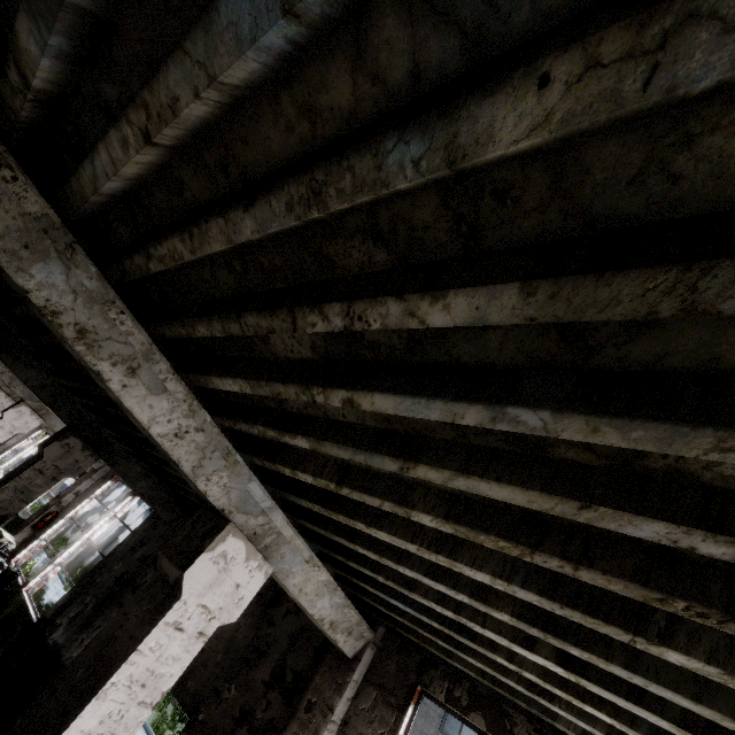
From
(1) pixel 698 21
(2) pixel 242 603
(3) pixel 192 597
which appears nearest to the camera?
(1) pixel 698 21

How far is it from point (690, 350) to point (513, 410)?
0.58m

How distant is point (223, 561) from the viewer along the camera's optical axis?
338 centimetres

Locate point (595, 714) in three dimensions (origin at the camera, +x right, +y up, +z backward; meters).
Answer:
(1.83, -2.79, -2.95)

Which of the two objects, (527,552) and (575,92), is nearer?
(575,92)

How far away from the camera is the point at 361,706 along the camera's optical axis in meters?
4.74

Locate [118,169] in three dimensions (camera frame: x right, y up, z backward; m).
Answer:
(-1.33, 1.06, -1.97)

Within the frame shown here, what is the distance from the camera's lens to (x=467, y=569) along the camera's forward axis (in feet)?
8.54

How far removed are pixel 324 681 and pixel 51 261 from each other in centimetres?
571

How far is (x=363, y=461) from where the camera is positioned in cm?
247

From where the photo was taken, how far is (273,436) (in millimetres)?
3111

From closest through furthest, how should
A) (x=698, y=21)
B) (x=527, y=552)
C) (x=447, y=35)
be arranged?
(x=698, y=21) < (x=447, y=35) < (x=527, y=552)

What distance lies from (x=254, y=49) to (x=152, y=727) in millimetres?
17703

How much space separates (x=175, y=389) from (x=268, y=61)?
2.46 meters

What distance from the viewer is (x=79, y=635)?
24.2 ft

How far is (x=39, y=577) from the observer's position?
31.2ft

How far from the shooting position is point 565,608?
2.20 m

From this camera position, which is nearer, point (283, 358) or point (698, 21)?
point (698, 21)

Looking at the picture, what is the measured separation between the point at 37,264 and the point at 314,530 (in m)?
3.46

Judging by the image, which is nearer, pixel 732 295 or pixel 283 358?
pixel 732 295

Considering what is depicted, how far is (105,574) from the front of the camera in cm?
823

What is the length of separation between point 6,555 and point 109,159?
1134 cm

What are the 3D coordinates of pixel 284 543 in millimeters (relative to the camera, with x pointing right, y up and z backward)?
(-897, -1900, -3961)
